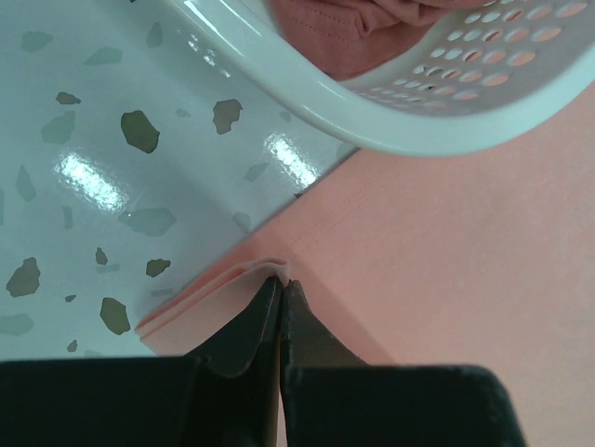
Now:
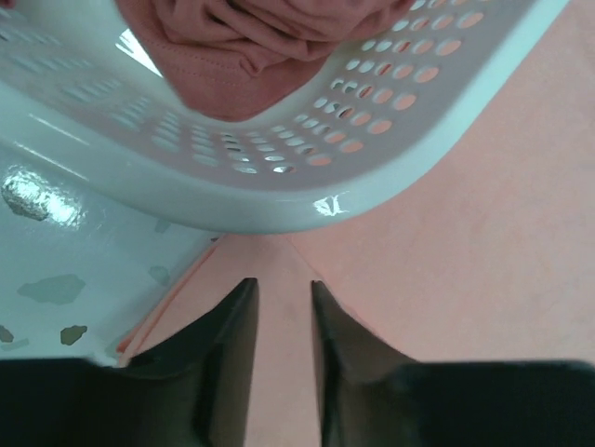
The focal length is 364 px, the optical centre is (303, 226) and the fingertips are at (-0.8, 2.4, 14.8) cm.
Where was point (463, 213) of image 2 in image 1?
[537, 202]
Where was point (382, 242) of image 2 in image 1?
[454, 219]
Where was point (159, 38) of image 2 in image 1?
out of view
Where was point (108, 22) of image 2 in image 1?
out of view
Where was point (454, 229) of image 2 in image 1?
[526, 218]
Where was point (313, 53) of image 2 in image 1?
[423, 18]
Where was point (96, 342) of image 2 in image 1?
[175, 278]
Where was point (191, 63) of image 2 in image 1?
[310, 16]
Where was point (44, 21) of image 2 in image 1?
out of view
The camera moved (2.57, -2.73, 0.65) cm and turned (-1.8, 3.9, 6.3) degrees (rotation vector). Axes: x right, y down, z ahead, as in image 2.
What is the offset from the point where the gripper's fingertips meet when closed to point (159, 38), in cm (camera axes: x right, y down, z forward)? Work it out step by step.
Match in image 1: out of view, so can't triangulate
Depth by eye ≈ 13.4 cm
Right of the camera = (x - centre x) · depth / focal length = (159 - 303) · 13.4 / 364 = -5.3 cm
Down from the camera = (y - centre y) · depth / focal length = (38 - 226) · 13.4 / 364 = -6.9 cm
Offset = (right, down, depth) - fingertips = (-5.3, -6.9, 13.4) - (-0.8, 2.4, 14.8) = (-4.5, -9.3, -1.4) cm
Would the fingertips close on that exact spot? no
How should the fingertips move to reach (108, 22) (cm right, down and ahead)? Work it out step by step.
Match in image 1: out of view, so can't triangulate
Depth by eye ≈ 13.5 cm
Right of the camera ≈ -7.4 cm
Down from the camera ≈ -7.7 cm
Offset = (right, down, depth) - fingertips = (-7.4, -7.7, 13.5) - (-0.8, 2.4, 14.8) = (-6.6, -10.1, -1.3) cm
Would the fingertips close on that exact spot? no
